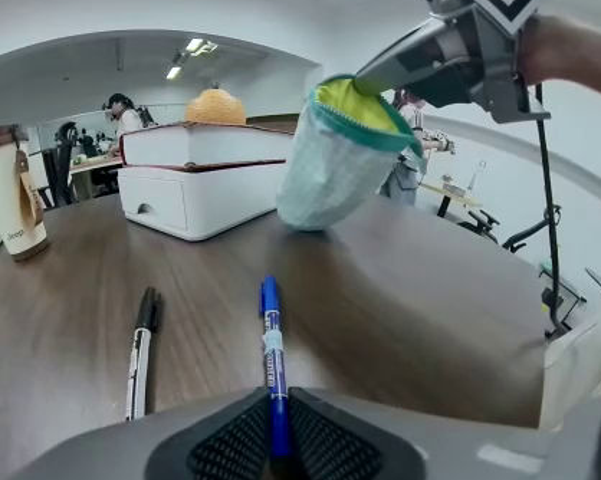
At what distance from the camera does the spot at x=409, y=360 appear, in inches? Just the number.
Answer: 5.1
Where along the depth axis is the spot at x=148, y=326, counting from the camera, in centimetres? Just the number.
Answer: 11.8
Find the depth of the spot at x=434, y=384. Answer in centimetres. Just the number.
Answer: 11.2
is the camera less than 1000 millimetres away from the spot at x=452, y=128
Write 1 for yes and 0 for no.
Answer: 0
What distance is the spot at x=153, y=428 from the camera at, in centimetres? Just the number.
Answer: 4.7
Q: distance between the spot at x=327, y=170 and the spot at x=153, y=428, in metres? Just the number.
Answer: 0.227
